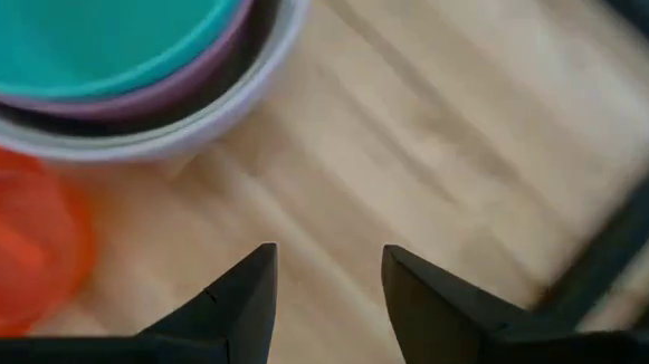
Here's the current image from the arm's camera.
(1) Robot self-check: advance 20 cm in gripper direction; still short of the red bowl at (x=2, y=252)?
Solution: nope
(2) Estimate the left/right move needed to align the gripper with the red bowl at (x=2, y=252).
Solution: 20.1 cm to the left
